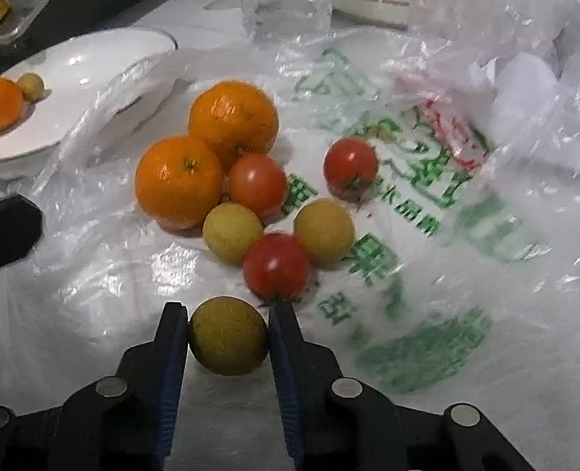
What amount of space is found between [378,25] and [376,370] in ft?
1.035

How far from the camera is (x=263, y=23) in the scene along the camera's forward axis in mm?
260

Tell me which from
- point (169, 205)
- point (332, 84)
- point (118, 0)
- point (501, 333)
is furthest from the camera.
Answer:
point (118, 0)

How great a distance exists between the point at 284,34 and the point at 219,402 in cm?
24.6

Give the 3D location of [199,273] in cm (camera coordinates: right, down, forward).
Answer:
(-3.8, 1.6, 16.2)

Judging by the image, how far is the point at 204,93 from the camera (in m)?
0.178

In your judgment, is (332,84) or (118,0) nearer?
(332,84)

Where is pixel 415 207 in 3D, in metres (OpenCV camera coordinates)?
(0.062, -0.013, 0.185)

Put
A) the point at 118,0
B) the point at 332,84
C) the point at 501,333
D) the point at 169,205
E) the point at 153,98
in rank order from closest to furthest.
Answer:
the point at 501,333 < the point at 169,205 < the point at 153,98 < the point at 332,84 < the point at 118,0

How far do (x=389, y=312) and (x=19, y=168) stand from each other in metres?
0.198

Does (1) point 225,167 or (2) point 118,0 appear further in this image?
(2) point 118,0

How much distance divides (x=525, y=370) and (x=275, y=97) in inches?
7.43

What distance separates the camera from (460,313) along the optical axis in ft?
0.479

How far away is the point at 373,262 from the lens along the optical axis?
16.6 centimetres

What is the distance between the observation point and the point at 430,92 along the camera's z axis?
0.187 meters

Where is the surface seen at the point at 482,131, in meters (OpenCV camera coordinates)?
(0.103, -0.052, 0.185)

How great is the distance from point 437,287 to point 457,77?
0.102 metres

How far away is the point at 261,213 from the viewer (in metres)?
0.171

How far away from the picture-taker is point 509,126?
0.559 ft

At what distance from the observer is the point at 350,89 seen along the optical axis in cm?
22.3

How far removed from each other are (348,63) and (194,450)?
212 millimetres

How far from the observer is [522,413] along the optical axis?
0.385 ft
